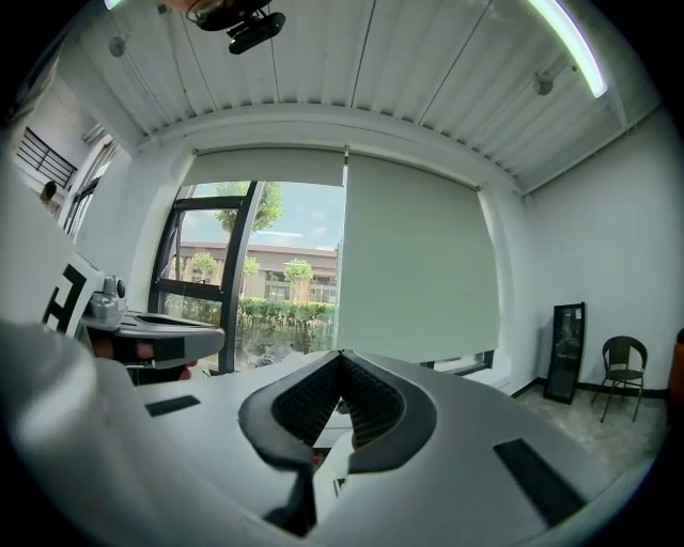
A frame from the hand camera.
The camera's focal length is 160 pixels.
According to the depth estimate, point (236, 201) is 4.1 feet from the camera.
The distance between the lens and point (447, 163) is 4.6 feet.
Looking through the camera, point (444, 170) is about 4.8 feet away.
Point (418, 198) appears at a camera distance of 4.6 feet.
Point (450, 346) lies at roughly 3.8 feet from the camera.
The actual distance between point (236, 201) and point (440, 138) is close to 7.2 feet.
